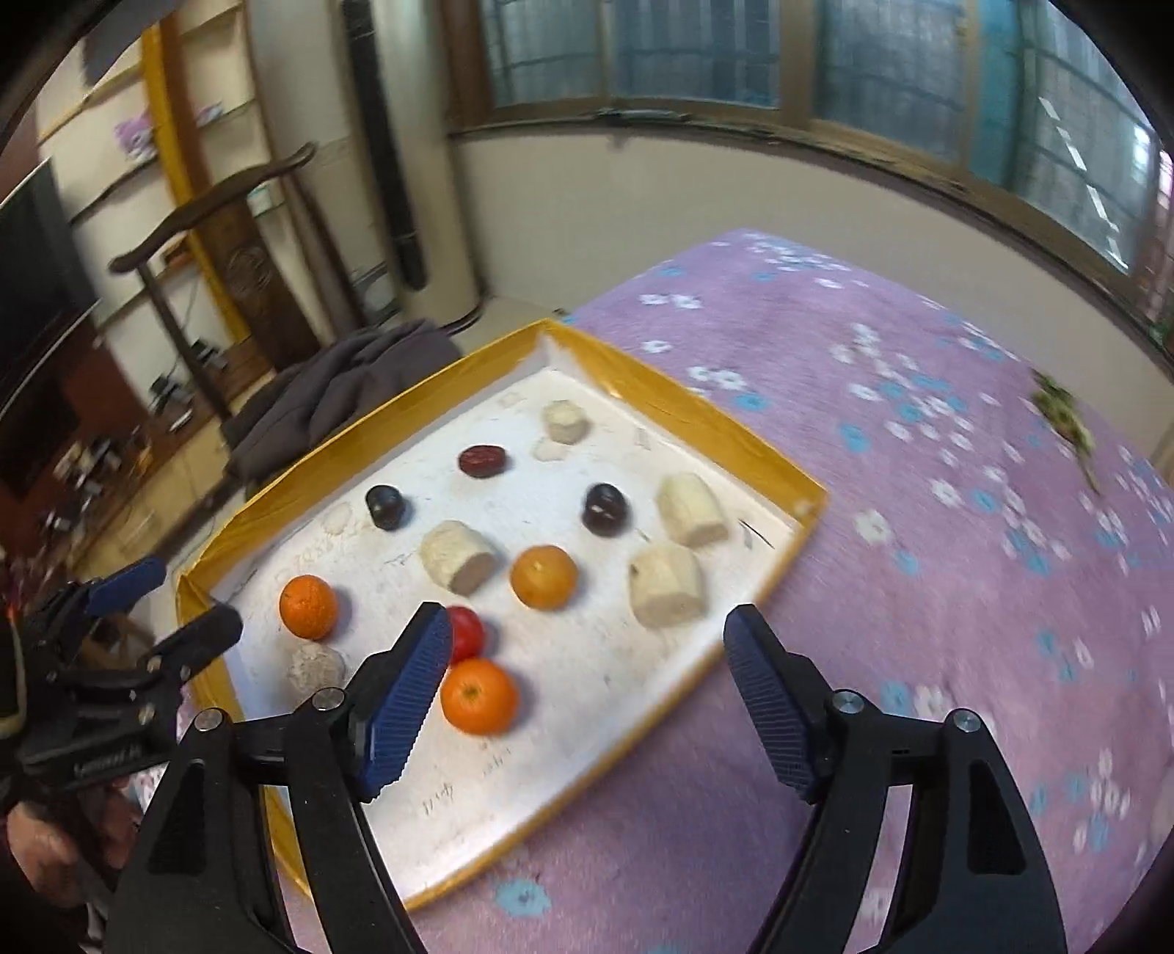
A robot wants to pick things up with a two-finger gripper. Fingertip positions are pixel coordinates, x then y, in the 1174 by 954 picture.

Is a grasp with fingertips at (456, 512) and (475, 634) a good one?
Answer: Yes

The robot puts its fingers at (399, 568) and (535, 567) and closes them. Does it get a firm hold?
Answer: No

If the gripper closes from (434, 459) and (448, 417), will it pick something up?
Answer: No

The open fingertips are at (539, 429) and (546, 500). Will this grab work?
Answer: No

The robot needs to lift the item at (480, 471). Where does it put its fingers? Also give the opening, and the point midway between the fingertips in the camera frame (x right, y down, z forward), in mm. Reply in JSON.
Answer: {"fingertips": [[470, 506], [497, 431]], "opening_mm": 61, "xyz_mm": [-61, -14, 273]}

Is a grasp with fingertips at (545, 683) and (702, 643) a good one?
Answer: No

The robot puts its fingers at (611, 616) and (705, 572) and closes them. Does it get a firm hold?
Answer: Yes

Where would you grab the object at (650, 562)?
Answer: [[605, 601], [717, 591]]

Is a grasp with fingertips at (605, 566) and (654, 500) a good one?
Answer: No

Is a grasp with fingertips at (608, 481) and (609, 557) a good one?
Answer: Yes

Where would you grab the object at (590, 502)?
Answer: [[569, 514], [641, 520]]

